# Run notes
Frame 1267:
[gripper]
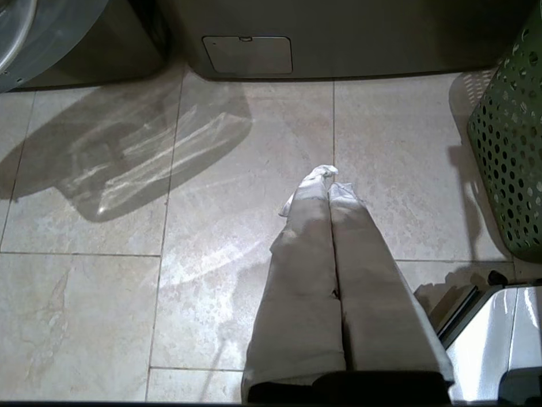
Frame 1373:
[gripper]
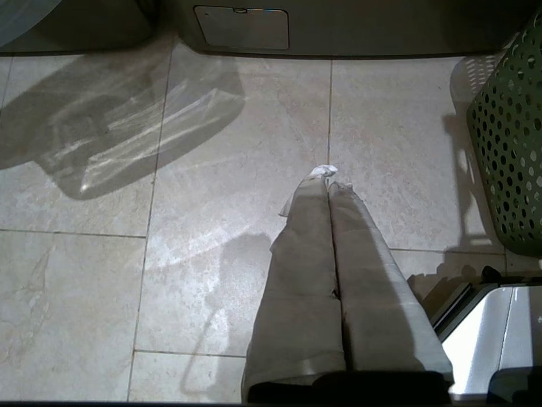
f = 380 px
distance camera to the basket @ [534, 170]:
0.51 m
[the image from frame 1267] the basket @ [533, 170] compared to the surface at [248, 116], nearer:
The basket @ [533, 170]
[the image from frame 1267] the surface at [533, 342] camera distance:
0.41 m
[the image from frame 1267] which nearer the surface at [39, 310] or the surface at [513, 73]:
The surface at [513, 73]
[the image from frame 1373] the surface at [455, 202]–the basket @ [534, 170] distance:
0.18 m
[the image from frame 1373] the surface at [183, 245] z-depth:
0.71 m
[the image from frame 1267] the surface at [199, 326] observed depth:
0.70 m
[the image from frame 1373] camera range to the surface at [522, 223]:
0.57 m
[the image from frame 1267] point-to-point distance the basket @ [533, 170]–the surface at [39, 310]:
0.90 m
